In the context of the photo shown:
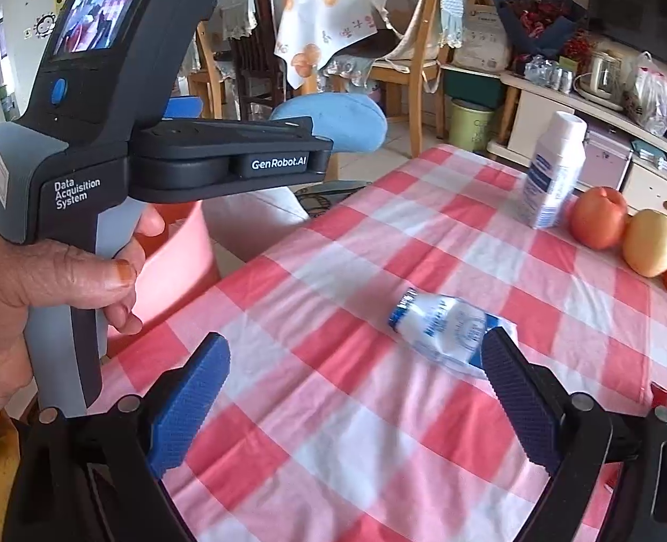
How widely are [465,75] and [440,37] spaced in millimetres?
279

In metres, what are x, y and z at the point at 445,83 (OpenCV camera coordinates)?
(0.531, -0.892, 1.322)

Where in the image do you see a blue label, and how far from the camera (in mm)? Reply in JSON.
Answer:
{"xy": [440, 325], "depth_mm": 222}

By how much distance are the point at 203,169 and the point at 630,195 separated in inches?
58.93

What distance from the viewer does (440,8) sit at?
0.887m

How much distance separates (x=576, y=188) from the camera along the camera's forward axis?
42.04 inches

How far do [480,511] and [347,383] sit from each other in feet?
0.415

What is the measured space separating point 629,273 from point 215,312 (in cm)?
44.1

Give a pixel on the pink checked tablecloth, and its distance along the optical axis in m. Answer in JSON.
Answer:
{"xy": [338, 376], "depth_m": 0.222}

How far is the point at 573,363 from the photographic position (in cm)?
20.7

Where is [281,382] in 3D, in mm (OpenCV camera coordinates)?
(-36, 78, 219)

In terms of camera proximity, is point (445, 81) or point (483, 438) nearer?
point (483, 438)

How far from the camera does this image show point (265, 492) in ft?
0.538

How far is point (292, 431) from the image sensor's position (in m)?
0.194

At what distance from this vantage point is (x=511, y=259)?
29.6cm

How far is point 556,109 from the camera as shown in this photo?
96.8 centimetres

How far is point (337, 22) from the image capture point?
1.045 metres

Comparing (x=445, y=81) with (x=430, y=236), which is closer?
(x=430, y=236)

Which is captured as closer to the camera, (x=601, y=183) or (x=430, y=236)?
(x=430, y=236)
